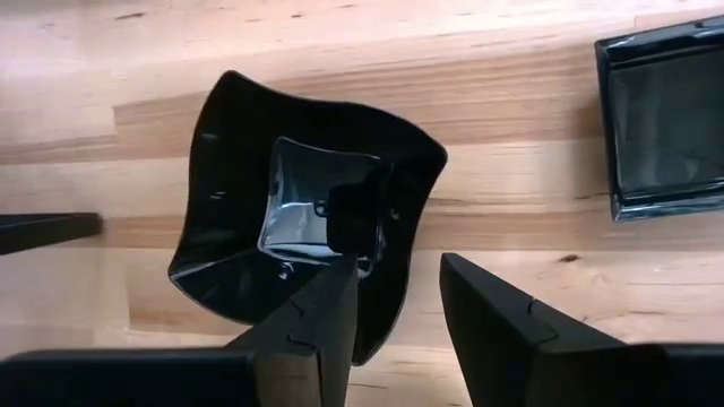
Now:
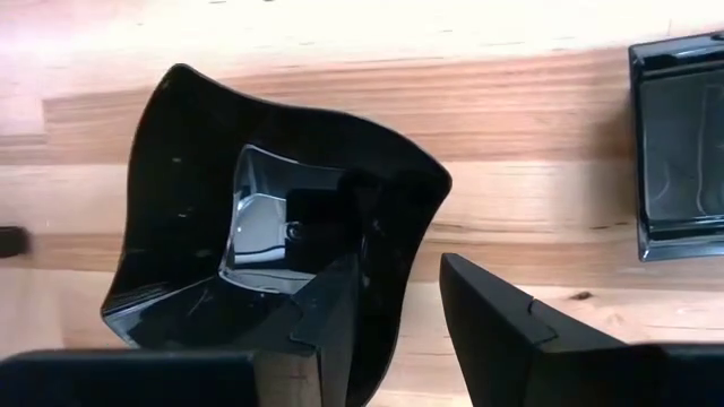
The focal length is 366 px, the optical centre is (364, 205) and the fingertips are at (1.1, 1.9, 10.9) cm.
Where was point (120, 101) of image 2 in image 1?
[176, 105]
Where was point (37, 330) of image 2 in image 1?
[108, 299]
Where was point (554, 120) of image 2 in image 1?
[539, 106]
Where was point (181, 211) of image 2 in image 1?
[215, 194]
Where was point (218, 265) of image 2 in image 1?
[257, 239]
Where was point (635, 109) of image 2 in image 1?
[603, 94]
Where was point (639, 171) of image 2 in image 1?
[610, 147]
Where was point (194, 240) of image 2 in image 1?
[242, 216]
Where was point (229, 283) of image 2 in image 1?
[265, 254]
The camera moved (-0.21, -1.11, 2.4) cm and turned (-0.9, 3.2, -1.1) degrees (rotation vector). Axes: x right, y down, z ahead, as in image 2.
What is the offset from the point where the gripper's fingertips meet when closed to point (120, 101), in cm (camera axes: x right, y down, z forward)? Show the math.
In image 1: (176, 105)
Lens distortion: small
Without the rotation = (176, 105) rotated by (0.9, -3.2, 1.1) degrees = (151, 92)
Disparity in x = 151 - 120 = 31 px
Pixels from centre = 151 - 364 = -213 px
Depth = (focal length · move right - pixels from centre · move ahead) / disparity = (366 · (-0.21) - (-213) · 2.4) / 31 = (-76.86 - (-511.2)) / 31 = 434.34 / 31 = 14.0 cm
Right of the camera ≈ -9.5 cm
Down from the camera ≈ -4.0 cm
Offset = (right, down, depth) - fingertips = (-9.5, -4.0, 14.0) - (1.1, 1.9, 10.9) = (-10.6, -5.9, 3.1) cm
Would closing now pinch that exact spot? no
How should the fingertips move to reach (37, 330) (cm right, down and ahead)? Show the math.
In image 1: (108, 299)
Lens distortion: small
Without the rotation = (108, 299) rotated by (0.9, -3.2, 1.1) degrees = (76, 291)
Disparity in x = 76 - 37 = 39 px
Pixels from centre = 76 - 364 = -288 px
Depth = (focal length · move right - pixels from centre · move ahead) / disparity = (366 · (-0.21) - (-288) · 2.4) / 39 = (-76.86 - (-691.2)) / 39 = 614.34 / 39 = 15.8 cm
Right of the camera ≈ -14.3 cm
Down from the camera ≈ 5.5 cm
Offset = (right, down, depth) - fingertips = (-14.3, 5.5, 15.8) - (1.1, 1.9, 10.9) = (-15.4, 3.6, 4.9) cm
Would closing now pinch that exact spot? no
